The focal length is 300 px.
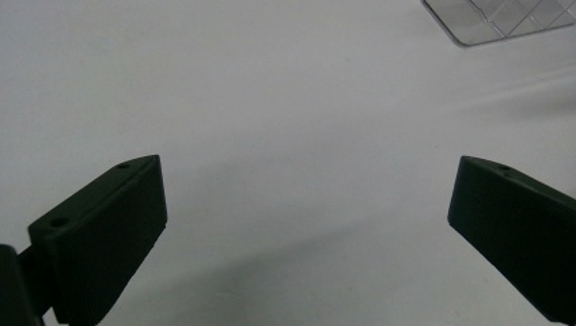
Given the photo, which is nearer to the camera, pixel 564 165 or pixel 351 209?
pixel 351 209

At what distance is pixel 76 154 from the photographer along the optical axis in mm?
143

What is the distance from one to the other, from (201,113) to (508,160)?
182 millimetres

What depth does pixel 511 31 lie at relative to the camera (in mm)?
231

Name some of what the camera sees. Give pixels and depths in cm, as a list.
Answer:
- box (504, 21): 23.7 cm

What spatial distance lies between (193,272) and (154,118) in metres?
0.083

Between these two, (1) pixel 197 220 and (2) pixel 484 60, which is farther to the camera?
(2) pixel 484 60

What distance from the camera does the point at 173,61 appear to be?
17.6 cm

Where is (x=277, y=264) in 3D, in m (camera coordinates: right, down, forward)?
(-0.004, 0.046, 0.132)

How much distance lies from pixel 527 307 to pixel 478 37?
0.188m

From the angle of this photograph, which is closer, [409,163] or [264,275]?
[264,275]

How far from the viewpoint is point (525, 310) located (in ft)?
0.449

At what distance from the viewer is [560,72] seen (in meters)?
0.217

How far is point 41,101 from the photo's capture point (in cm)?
15.4

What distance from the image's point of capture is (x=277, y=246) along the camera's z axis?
5.34 inches

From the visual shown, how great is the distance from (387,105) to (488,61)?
0.098 metres

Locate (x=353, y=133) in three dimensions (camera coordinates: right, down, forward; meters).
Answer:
(0.039, -0.016, 0.169)

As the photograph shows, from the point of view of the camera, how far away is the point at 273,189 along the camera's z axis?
14.8 centimetres
